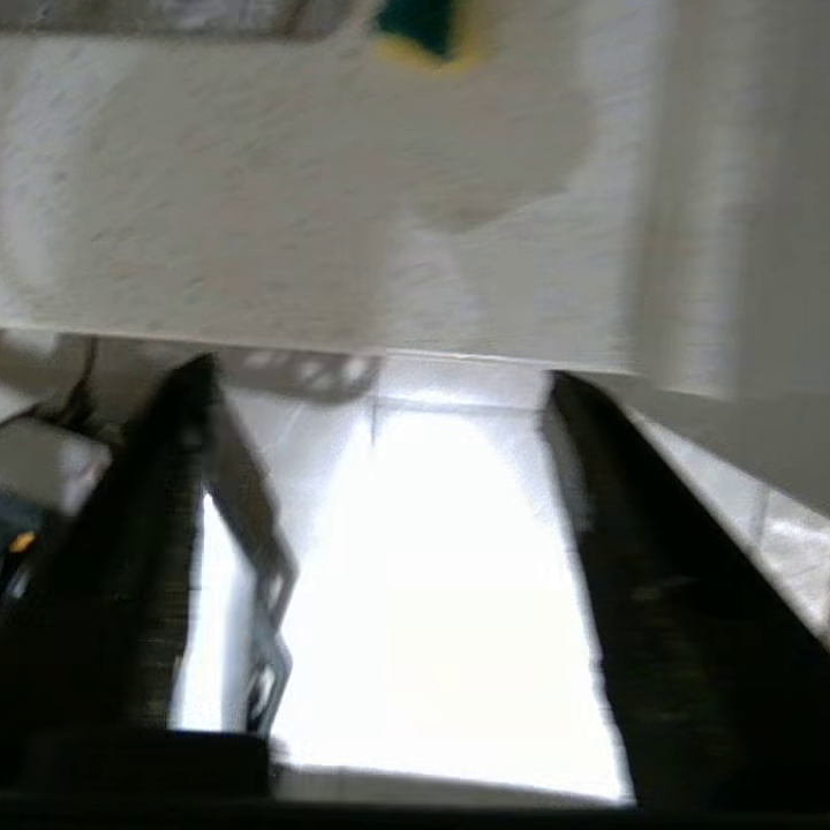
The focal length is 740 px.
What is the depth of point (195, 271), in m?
0.262
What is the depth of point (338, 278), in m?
0.257
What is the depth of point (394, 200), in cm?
25.1
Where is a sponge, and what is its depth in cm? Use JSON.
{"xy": [417, 42], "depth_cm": 23.8}
